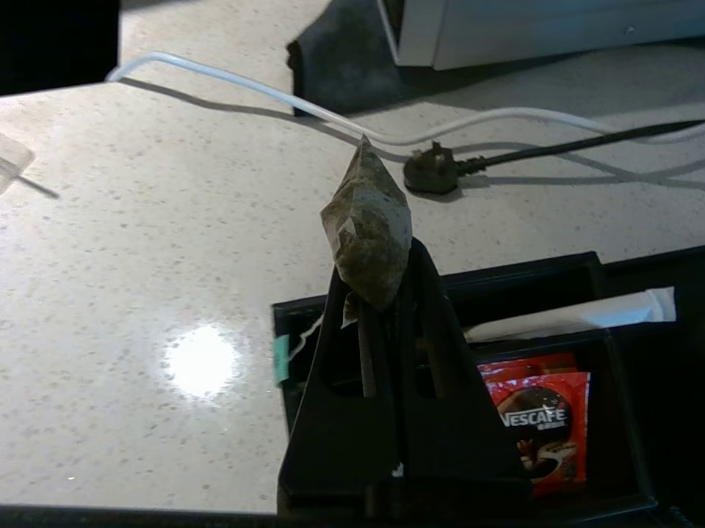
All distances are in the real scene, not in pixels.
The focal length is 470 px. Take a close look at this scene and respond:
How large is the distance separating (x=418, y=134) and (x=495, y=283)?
0.157m

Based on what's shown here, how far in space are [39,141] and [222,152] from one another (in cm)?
13.8

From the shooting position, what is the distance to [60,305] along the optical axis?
0.981ft

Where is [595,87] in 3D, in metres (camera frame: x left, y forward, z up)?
(-0.201, 0.393, 0.146)

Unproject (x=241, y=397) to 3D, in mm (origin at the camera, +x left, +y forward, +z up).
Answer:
(67, 287, -82)

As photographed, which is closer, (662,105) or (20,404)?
(20,404)

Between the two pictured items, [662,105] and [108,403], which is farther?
[662,105]

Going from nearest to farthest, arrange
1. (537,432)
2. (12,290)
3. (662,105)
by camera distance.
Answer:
(537,432), (12,290), (662,105)

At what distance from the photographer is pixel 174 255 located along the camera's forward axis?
319 millimetres

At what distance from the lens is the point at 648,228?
352 millimetres

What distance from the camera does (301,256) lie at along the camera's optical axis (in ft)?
1.083

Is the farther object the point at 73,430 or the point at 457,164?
the point at 457,164

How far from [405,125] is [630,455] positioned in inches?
10.68

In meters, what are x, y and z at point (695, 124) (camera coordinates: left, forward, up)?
(-0.257, 0.356, 0.105)

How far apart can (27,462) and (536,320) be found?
0.291 m

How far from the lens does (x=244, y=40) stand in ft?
1.293

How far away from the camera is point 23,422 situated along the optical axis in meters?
0.271

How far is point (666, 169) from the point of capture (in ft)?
1.215

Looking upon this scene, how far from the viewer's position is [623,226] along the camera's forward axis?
0.352 meters

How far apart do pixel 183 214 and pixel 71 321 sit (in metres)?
0.100

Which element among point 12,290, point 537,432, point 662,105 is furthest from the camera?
point 662,105

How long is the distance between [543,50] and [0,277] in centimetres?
43.3

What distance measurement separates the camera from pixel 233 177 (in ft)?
1.145
